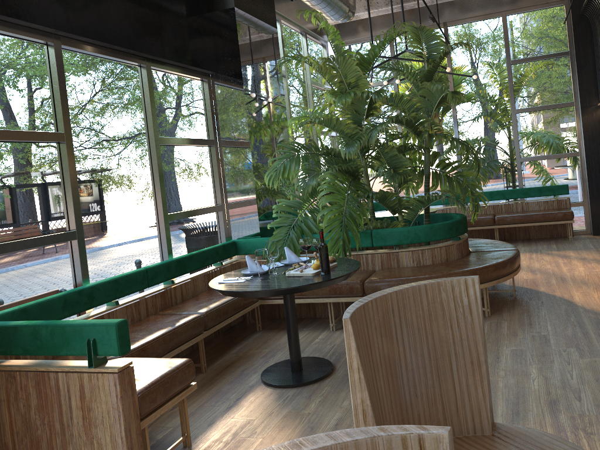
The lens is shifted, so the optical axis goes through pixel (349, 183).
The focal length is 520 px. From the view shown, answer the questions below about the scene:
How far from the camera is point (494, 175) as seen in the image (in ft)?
29.0

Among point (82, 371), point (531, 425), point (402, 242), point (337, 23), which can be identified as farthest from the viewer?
point (337, 23)

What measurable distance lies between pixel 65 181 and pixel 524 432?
11.4ft

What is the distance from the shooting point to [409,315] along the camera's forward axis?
1345 millimetres

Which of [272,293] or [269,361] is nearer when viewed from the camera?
[272,293]

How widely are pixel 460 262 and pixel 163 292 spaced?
265 cm

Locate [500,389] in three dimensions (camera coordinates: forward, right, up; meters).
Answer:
(3.20, 0.93, -1.27)

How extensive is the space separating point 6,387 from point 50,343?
364 mm

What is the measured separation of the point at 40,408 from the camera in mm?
2578

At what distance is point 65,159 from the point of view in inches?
146

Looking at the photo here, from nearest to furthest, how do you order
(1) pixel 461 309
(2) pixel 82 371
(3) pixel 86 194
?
(1) pixel 461 309 → (2) pixel 82 371 → (3) pixel 86 194

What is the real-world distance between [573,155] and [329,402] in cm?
660

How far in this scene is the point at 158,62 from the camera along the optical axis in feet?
15.6

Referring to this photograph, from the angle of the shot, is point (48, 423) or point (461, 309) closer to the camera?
point (461, 309)

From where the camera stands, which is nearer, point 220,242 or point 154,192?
point 154,192

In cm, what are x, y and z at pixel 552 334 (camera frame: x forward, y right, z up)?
(405, 158, -117)

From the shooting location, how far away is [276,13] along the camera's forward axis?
7.37 m

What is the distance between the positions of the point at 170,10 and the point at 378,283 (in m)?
3.16

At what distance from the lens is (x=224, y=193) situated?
5.61 meters

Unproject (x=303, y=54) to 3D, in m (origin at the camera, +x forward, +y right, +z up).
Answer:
(8.39, -0.74, 2.07)

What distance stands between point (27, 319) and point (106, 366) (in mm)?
1014

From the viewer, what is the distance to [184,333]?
12.3ft

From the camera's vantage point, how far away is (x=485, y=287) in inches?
180
